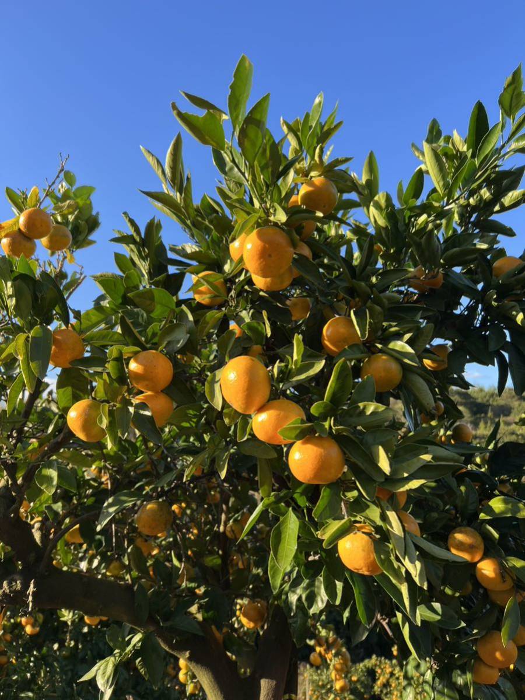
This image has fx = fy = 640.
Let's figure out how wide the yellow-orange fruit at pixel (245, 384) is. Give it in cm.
5.7 cm

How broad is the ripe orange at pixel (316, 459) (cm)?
6.0 cm

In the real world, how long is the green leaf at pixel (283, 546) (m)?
0.097 m

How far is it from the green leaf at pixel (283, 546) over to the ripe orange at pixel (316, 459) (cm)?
12.2 cm

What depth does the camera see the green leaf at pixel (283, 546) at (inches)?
28.5 in

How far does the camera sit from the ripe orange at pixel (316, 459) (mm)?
675 mm

